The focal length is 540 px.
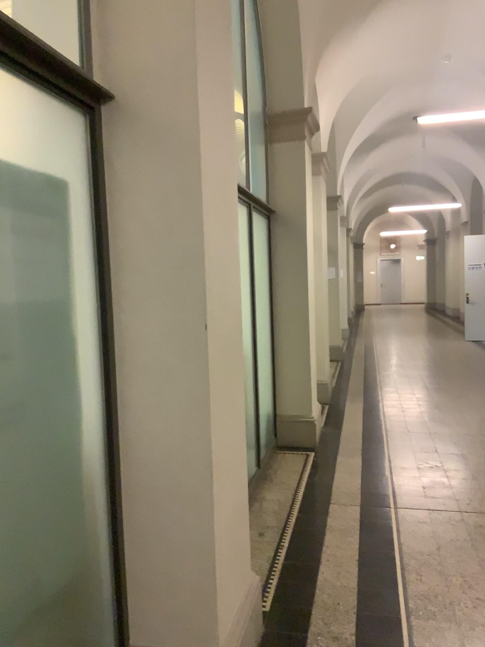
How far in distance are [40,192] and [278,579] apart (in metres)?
2.27

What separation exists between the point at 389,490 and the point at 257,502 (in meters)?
0.95

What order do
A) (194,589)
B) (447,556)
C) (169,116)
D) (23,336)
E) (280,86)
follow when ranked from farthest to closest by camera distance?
1. (280,86)
2. (447,556)
3. (194,589)
4. (169,116)
5. (23,336)

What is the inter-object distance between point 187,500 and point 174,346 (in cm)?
53

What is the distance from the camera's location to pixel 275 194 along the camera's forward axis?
15.7 ft

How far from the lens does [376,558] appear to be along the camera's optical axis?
2953mm

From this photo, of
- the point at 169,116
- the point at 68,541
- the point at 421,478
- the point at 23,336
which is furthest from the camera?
the point at 421,478

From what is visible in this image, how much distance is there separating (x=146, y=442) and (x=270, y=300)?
122 inches

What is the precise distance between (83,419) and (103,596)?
2.01ft

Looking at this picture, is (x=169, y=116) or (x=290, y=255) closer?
(x=169, y=116)

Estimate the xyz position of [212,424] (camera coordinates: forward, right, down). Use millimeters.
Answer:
(1812, -98, 362)

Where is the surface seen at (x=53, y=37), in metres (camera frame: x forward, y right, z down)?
(1.68, -0.59, -0.87)

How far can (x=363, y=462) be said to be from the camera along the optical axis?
440 centimetres

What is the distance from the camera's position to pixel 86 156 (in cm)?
176

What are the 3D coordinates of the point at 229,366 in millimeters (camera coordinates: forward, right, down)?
(1973, -42, 183)

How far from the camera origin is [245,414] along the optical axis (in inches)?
108

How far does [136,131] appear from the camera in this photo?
5.83ft

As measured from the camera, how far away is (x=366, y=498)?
3758mm

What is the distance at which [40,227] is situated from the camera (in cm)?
150

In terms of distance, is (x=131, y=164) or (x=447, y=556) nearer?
(x=131, y=164)

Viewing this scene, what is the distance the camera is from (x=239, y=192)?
396 centimetres

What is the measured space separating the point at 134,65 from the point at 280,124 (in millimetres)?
3249

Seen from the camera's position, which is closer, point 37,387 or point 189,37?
point 37,387
